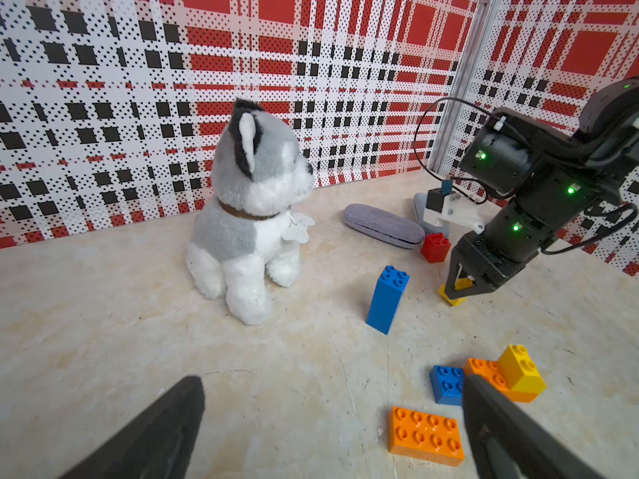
(1) Which half of a mirrored copy of this photo contains the four-stud brick near (435,248), right or left?
A. left
B. right
Solution: A
(2) Suppose the four-stud brick near (435,248) and the loose orange brick near (426,435) traded spots. Would the four-stud brick near (435,248) then be farther from the camera than the loose orange brick near (426,435)?
A. no
B. yes
Solution: A
(3) Sliding the camera sideways to get the four-stud brick near (435,248) out of the shot quickest, which way should it move, right or left?
A. right
B. left
Solution: B
(4) Switching sharp focus from the four-stud brick near (435,248) to the loose orange brick near (426,435), should the focus distance move nearer or farther?
A. farther
B. nearer
Solution: B
